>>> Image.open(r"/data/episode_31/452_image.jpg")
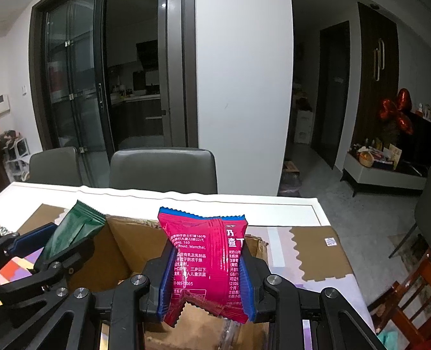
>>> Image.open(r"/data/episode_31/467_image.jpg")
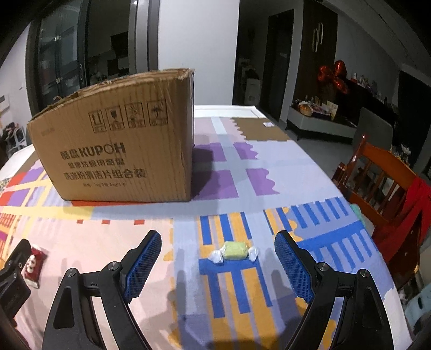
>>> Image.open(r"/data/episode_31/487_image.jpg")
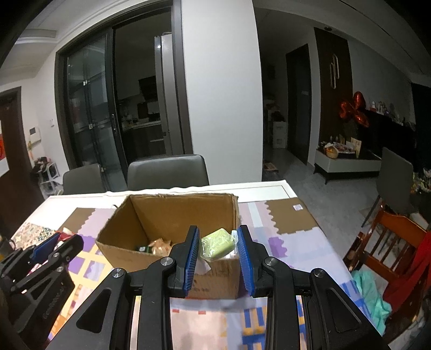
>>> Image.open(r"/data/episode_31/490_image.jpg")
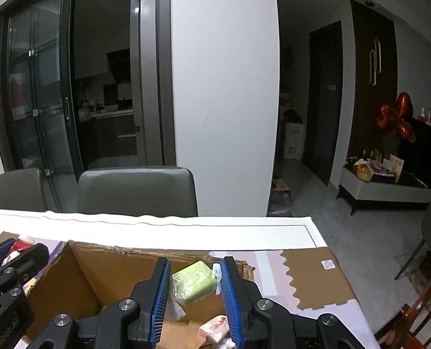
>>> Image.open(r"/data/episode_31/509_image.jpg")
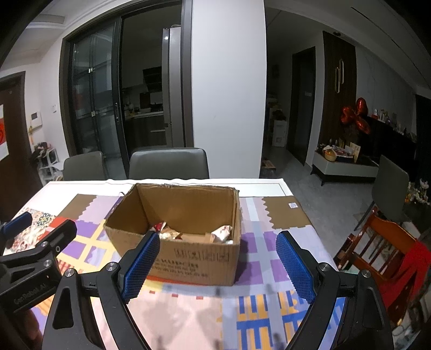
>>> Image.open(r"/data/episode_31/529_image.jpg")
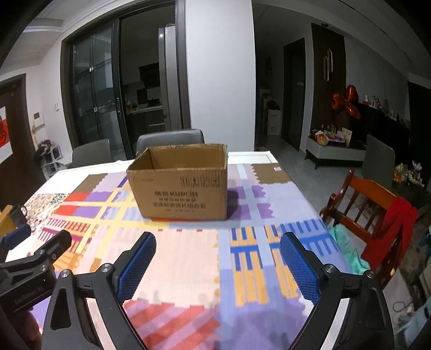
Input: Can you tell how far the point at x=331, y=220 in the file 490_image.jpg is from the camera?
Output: Approximately 1.851 m.
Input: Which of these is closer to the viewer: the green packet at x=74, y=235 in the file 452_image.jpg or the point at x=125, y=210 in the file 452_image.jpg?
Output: It's the green packet at x=74, y=235 in the file 452_image.jpg.
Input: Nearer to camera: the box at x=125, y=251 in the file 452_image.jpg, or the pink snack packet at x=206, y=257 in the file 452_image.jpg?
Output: The pink snack packet is in front.
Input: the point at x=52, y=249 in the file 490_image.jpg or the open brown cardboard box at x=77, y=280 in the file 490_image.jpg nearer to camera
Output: Should be the open brown cardboard box at x=77, y=280 in the file 490_image.jpg.
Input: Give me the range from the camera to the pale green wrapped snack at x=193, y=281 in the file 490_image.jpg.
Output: Depth: 0.107 m.
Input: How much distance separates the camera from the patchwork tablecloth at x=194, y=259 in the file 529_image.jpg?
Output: Around 0.324 m.
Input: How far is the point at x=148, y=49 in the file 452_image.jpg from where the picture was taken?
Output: It's roughly 2.740 m from the lens.
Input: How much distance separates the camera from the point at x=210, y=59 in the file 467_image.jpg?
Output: The camera is 0.994 m from the point at x=210, y=59 in the file 467_image.jpg.
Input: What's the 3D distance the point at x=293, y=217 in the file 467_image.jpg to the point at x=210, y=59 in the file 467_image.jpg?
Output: ~1.288 m
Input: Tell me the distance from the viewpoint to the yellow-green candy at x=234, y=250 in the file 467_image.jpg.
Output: Roughly 0.157 m.
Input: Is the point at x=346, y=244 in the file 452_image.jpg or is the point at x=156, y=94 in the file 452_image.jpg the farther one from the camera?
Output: Farther: the point at x=156, y=94 in the file 452_image.jpg
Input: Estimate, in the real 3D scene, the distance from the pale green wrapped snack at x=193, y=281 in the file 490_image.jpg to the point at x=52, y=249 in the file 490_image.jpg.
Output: It comes to 0.508 m.
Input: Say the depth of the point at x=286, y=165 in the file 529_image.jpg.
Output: That's 2.273 m.
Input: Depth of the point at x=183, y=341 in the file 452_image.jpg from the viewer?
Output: Its depth is about 0.217 m.
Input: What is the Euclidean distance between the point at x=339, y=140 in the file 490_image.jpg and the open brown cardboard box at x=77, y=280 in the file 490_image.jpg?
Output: 2.668 m or so.
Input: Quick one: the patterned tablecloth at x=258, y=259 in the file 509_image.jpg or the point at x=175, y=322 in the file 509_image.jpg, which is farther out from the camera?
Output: the patterned tablecloth at x=258, y=259 in the file 509_image.jpg
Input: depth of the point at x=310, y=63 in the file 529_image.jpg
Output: It's about 1.737 m away.
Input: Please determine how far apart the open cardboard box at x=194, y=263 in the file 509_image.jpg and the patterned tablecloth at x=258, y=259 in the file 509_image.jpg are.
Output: That's roughly 0.178 m.
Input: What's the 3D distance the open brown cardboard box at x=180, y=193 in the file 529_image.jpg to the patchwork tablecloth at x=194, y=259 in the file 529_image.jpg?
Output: I'd say 0.147 m.
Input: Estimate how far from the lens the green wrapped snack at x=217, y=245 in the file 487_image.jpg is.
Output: Depth: 0.116 m.
